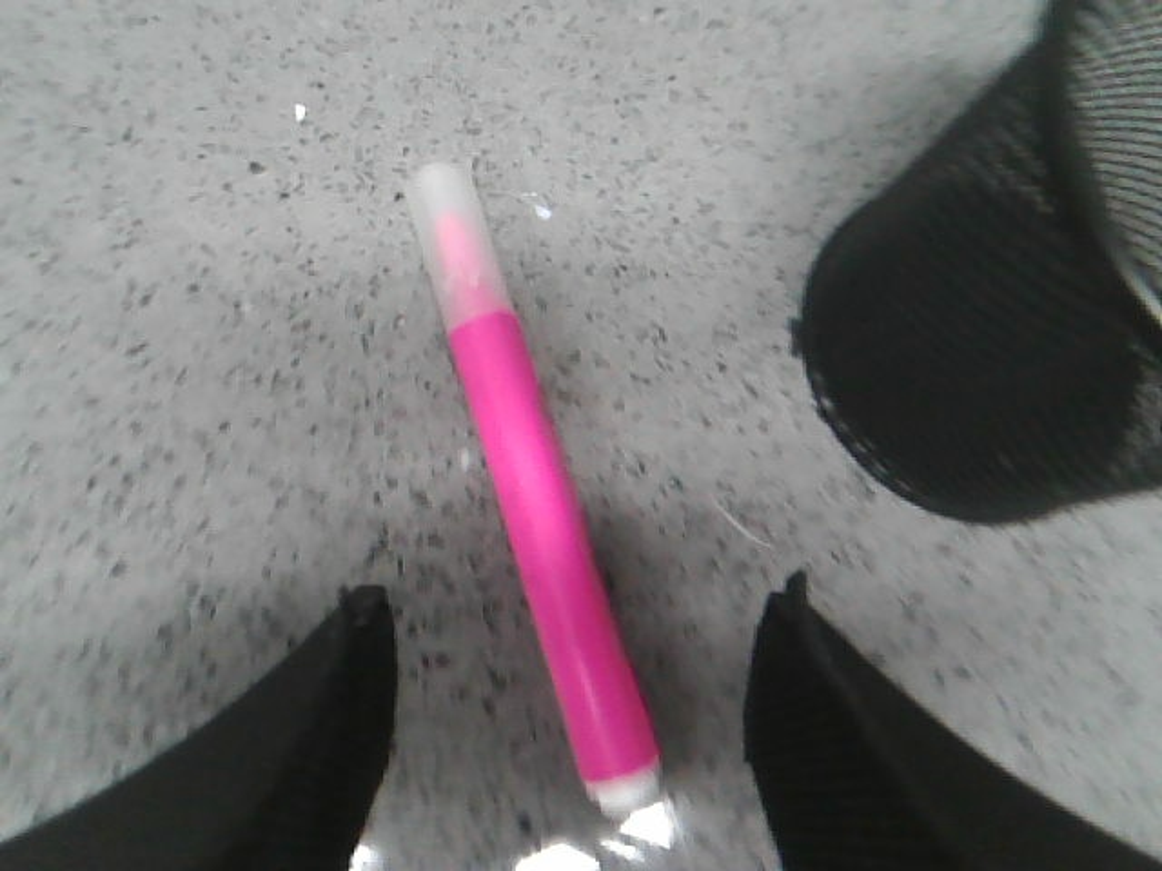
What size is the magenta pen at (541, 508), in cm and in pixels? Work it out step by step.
Physical span ≈ 13.8 cm
Opposite edges: (437, 164), (633, 808)
Span in pixels = √((633 − 437)² + (808 − 164)²) = 673 px
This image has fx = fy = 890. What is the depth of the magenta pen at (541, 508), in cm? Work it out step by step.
Depth = focal length × physical span ÷ span in pixels = 890 × 13.8 ÷ 673 = 18.2 cm
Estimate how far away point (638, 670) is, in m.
0.185
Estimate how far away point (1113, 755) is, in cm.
19.4
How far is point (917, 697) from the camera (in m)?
0.192
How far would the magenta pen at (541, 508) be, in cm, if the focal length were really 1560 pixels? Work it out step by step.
Depth = focal length × physical span ÷ span in pixels = 1560 × 13.8 ÷ 673 = 32.0 cm
